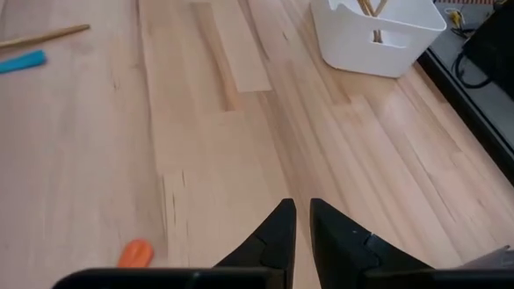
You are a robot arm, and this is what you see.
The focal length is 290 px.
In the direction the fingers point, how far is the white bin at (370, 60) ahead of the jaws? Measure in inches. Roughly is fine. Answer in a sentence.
Depth-wise, along the approach, the white bin at (370, 60) lies in front of the fingers by 12 inches.
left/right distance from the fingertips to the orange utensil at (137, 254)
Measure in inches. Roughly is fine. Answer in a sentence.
Seen from the wrist camera, the orange utensil at (137, 254) is offset from the fingertips by 5 inches left.
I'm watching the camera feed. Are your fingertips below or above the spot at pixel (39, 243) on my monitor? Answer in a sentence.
In the photo, the fingertips are above the spot at pixel (39, 243).
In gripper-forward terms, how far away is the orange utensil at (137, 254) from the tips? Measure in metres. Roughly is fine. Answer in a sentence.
The forward distance from the fingertips along the tool axis to the orange utensil at (137, 254) is 0.07 metres.
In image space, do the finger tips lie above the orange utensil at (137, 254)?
Yes.
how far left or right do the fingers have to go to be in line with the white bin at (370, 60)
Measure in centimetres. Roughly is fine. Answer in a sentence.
Seen from the wrist camera, the white bin at (370, 60) is offset from the fingertips by 11 centimetres right.
